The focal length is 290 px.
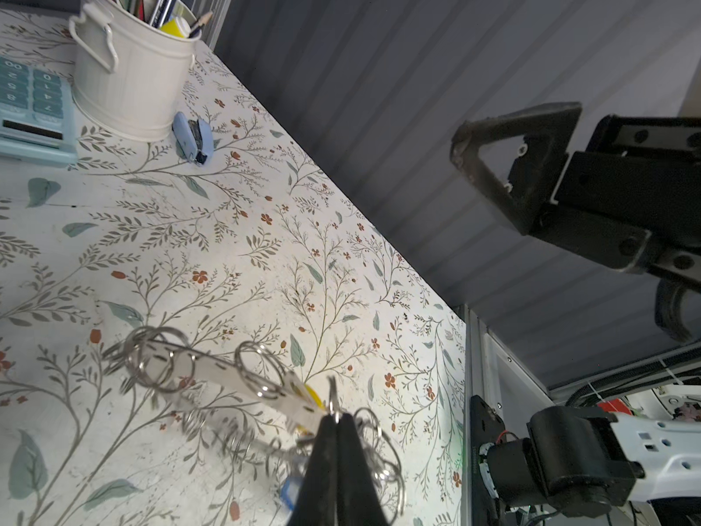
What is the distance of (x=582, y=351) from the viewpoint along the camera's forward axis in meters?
0.620

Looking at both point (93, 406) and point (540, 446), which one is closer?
point (93, 406)

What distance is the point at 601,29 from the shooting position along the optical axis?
403 mm

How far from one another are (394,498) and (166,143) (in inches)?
17.16

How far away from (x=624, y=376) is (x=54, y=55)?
0.991 metres

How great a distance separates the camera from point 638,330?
56.8 centimetres

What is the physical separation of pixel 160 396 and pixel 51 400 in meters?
0.059

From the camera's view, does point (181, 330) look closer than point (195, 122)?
Yes

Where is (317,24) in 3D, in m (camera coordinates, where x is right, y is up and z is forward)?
(-0.057, 0.376, 0.494)

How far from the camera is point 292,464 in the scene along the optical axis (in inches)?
9.58

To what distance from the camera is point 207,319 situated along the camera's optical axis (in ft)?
0.853

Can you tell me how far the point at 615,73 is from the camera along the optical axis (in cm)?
41.8

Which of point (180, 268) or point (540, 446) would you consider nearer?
point (180, 268)

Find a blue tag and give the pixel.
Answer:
(288, 492)

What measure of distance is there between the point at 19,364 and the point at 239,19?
593 mm

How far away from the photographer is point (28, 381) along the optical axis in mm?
168

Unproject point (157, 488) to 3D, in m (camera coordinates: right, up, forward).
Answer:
(-0.124, -0.135, 0.182)

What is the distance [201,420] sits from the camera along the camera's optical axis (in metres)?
0.217
